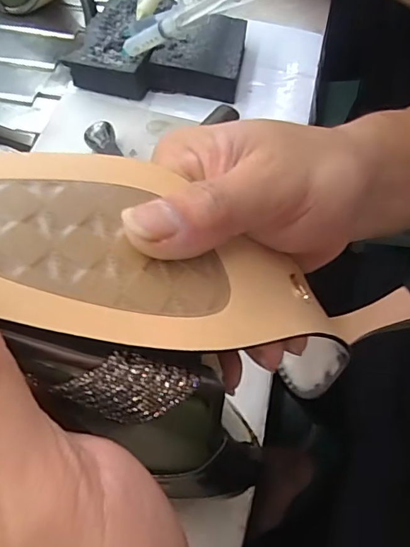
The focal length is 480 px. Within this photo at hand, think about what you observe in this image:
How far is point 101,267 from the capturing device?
0.507 ft

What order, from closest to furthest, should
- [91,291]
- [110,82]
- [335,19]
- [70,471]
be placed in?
[70,471]
[91,291]
[110,82]
[335,19]

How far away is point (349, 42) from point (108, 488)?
2.117 ft

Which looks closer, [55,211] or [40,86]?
[55,211]

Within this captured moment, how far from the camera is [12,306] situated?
0.131 m

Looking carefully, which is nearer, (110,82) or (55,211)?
(55,211)

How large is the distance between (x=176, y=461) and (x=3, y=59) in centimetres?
59.4

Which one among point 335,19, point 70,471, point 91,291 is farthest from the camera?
point 335,19

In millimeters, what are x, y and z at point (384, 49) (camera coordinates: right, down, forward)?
(243, -305, 613)

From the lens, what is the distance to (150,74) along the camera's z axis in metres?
0.460

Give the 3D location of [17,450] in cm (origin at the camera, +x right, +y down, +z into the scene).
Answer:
(-4.0, 3.7, 11.1)

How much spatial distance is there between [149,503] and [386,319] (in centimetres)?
18.8

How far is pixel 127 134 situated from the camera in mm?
455

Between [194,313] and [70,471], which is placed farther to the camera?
[194,313]

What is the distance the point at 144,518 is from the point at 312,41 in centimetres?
52.4

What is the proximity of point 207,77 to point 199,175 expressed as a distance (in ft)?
0.989

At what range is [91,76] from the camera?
469mm

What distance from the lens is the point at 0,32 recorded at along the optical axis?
641 millimetres

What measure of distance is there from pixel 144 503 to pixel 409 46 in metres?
0.665

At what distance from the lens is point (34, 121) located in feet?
1.809

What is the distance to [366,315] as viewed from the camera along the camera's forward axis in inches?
10.64

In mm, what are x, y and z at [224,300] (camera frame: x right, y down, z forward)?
(7, 8, 168)

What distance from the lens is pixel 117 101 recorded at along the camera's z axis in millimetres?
478
